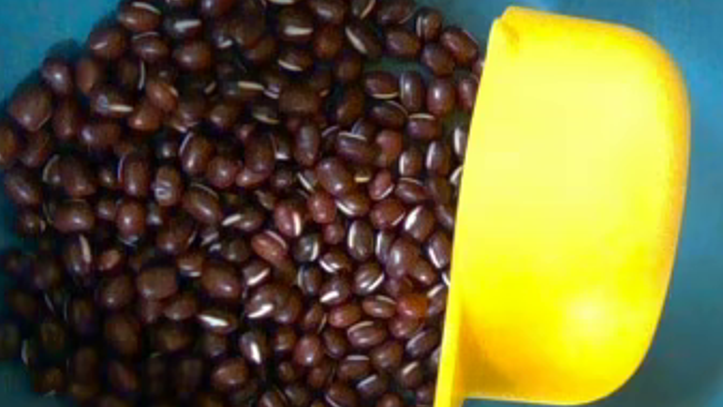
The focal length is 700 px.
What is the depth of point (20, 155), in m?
0.126
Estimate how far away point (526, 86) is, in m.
0.101
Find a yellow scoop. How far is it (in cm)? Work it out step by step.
Position in the image: (576, 155)
Edge pixels: (451, 280), (659, 309)
Size in the image = √((659 − 451)² + (309 − 280)²) = 210 px
Physical size ≈ 3.1 cm
Distance = focal length × physical size ÷ size in the image = 700 × 3.1 ÷ 210 = 10.3 cm
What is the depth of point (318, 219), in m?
0.140
